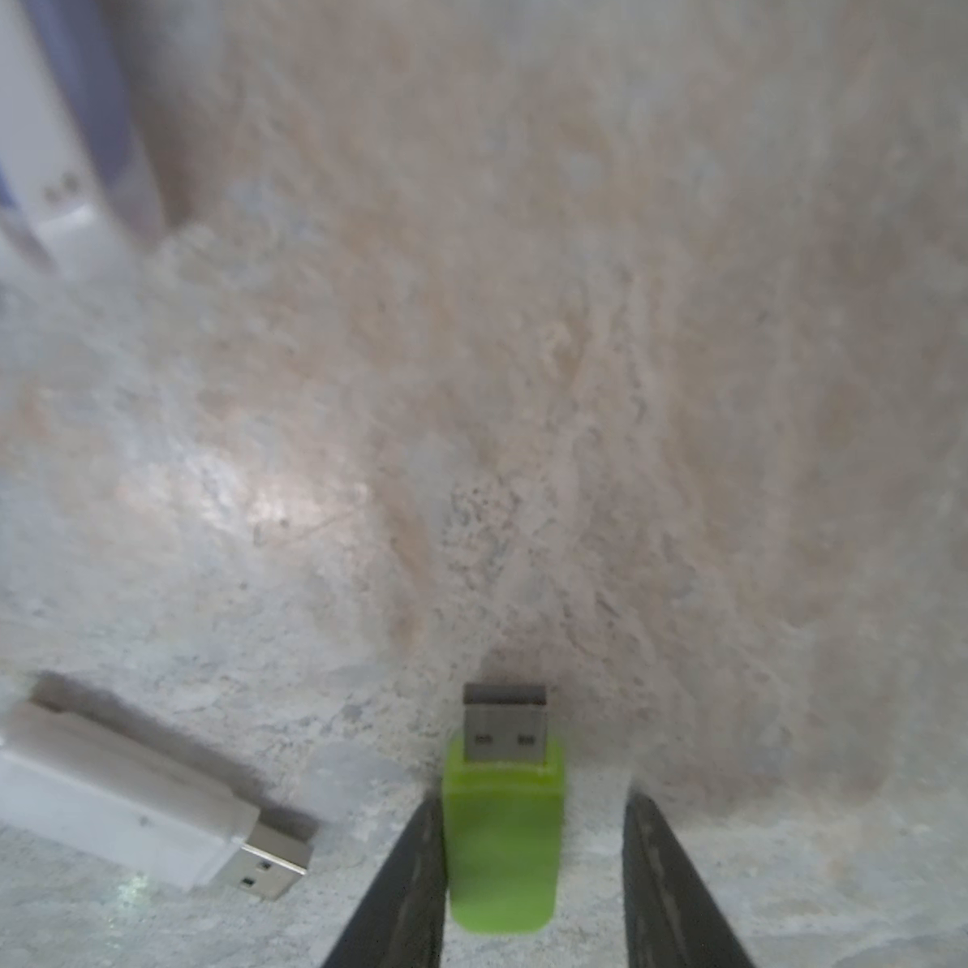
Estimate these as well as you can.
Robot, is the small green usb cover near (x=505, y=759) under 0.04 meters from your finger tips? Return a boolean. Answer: true
